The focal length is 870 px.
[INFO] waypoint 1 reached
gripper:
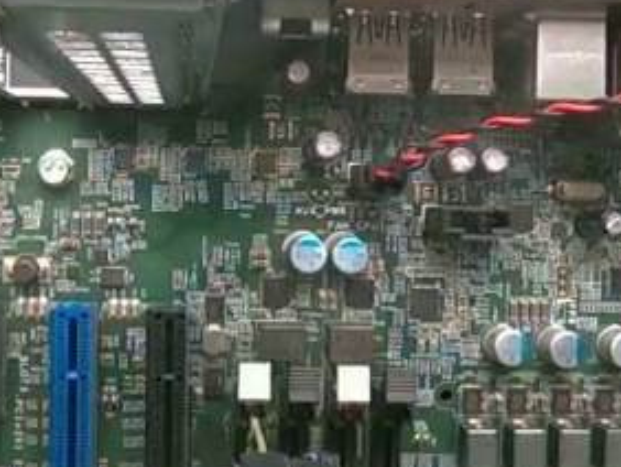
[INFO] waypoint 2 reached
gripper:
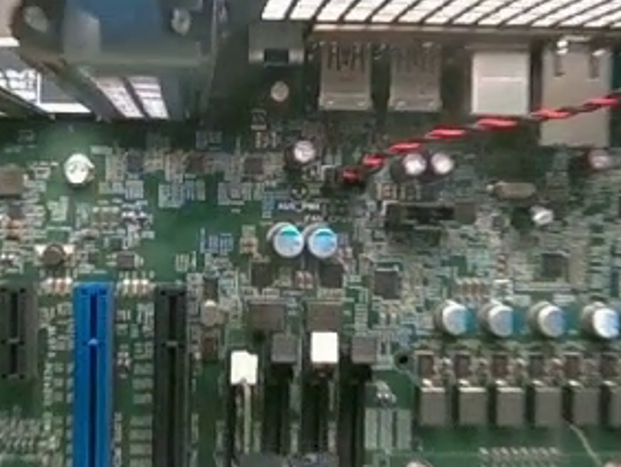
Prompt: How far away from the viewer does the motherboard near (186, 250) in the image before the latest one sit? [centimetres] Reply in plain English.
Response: It's 19.3 cm away.

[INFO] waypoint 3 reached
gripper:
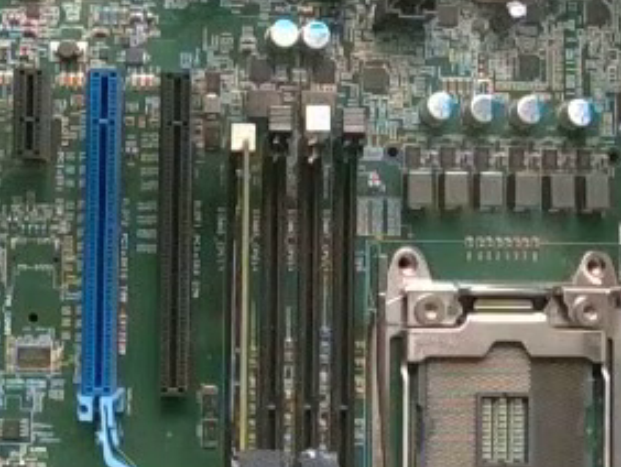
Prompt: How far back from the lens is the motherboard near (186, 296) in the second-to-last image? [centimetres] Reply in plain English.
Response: Depth: 22.4 cm.

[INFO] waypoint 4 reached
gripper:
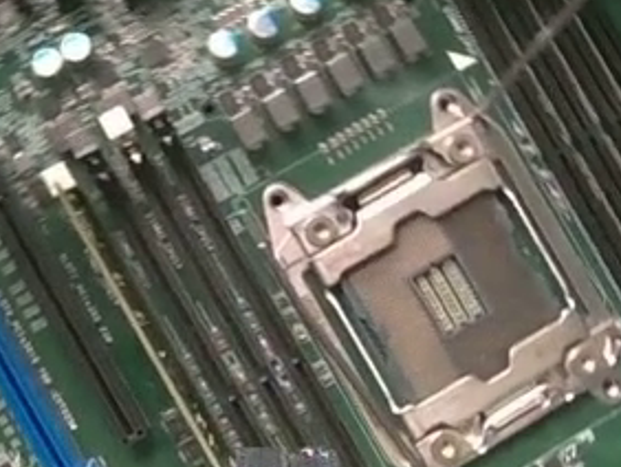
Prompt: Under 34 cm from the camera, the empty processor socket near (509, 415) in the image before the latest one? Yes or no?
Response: yes

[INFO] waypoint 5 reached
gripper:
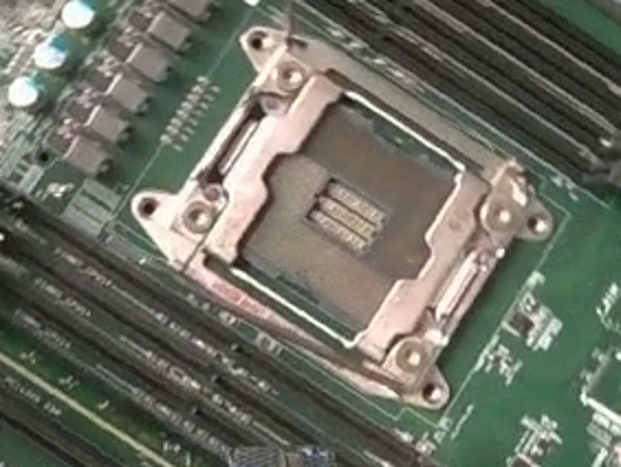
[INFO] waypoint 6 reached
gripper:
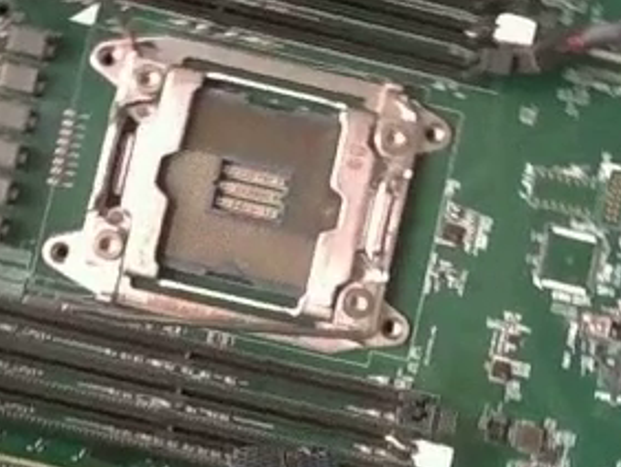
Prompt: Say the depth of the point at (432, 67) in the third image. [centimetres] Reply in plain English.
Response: 25.9 cm or so.

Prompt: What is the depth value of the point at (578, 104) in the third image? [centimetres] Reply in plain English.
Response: Somewhere near 25.7 cm.

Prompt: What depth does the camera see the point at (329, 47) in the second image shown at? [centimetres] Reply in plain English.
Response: That's 21.7 cm.

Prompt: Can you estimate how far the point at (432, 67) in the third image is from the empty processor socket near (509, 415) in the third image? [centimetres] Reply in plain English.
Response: I get 10.4 cm.

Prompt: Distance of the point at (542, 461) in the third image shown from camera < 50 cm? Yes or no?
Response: yes

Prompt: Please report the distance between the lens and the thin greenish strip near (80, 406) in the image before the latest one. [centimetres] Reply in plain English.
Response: It's about 23.7 cm away.

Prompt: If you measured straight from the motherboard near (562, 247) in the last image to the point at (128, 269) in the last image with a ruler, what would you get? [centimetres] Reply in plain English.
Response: I get 12.3 cm.

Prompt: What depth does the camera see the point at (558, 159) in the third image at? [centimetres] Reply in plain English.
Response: Estimated at 26.4 cm.

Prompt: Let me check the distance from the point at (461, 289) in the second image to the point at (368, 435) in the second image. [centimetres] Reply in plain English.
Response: Around 4.7 cm.

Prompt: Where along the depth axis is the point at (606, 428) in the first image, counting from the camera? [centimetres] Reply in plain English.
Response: Roughly 20.3 cm.

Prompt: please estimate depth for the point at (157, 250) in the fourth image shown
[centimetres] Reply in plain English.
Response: Maybe 23.9 cm.

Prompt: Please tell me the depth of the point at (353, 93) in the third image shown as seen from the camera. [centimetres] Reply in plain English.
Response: The camera is 25.6 cm from the point at (353, 93) in the third image shown.

